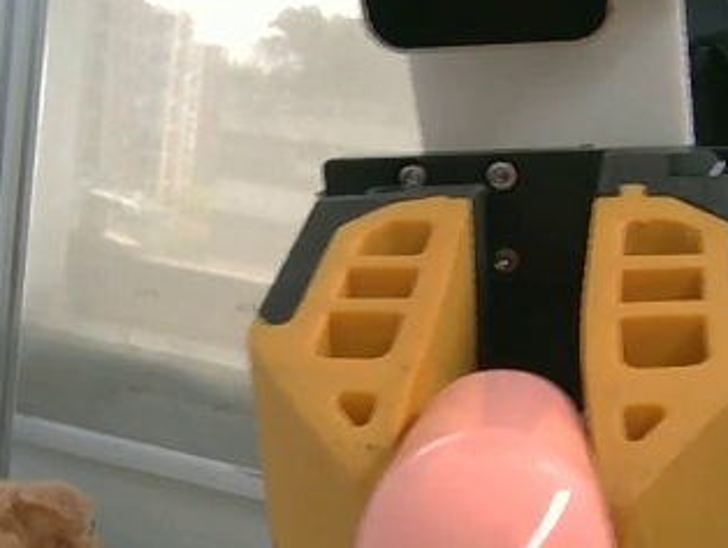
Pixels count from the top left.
**Question:** Of pixel (437, 509) and pixel (443, 105), which one is farther from the camera?
**Answer:** Of the two, pixel (443, 105) and pixel (437, 509), the farther is pixel (443, 105).

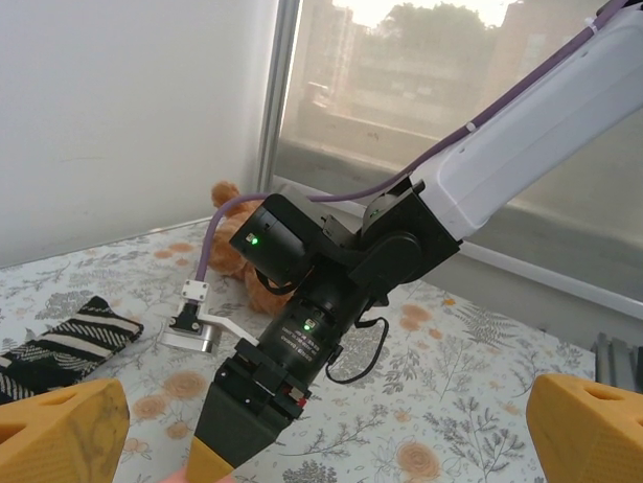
**Question:** Of pixel (348, 349) and pixel (311, 30), which one is farther from the camera?
**Answer:** Of the two, pixel (311, 30) and pixel (348, 349), the farther is pixel (311, 30).

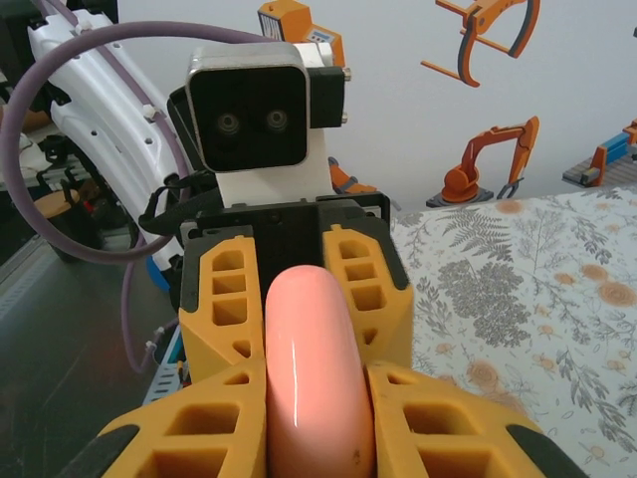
**Question:** Of pixel (598, 207) and pixel (286, 353), which one is farther from the camera?
**Answer:** Of the two, pixel (286, 353) and pixel (598, 207), the farther is pixel (598, 207).

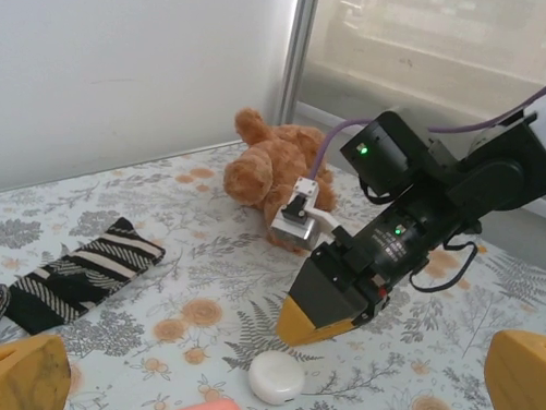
**Question:** Of pixel (480, 57) and pixel (251, 217), which one is farther from the camera?
**Answer:** Of the two, pixel (251, 217) and pixel (480, 57), the farther is pixel (480, 57).

